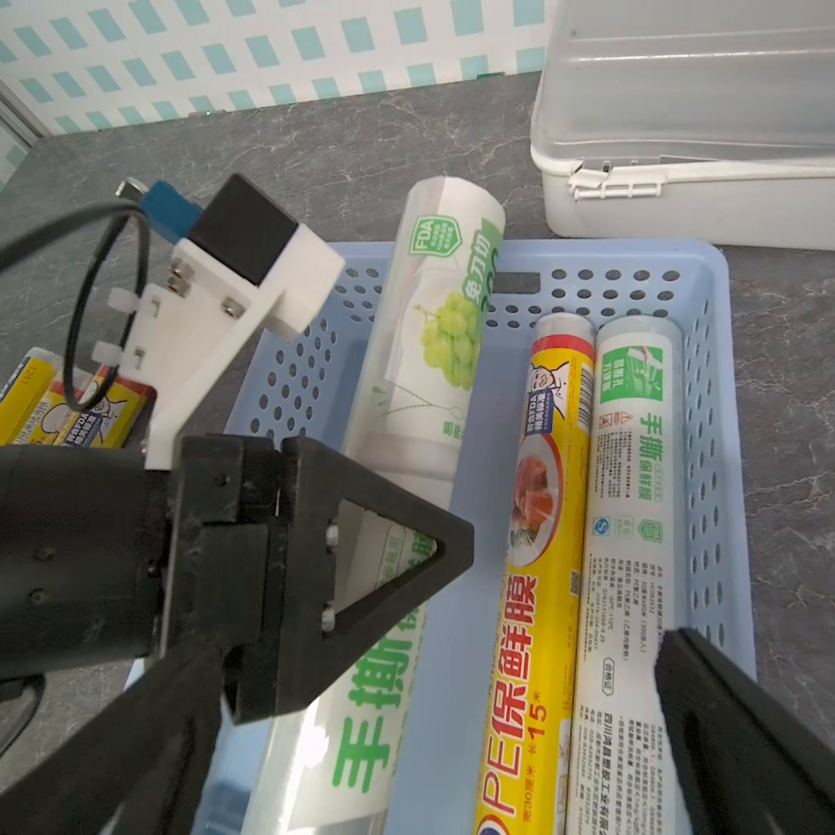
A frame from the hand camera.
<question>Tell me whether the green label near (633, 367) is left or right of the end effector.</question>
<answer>Right, I think.</answer>
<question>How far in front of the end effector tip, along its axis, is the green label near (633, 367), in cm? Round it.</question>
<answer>Something like 18 cm.</answer>
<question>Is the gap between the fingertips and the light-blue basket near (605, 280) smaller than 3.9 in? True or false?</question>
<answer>False</answer>
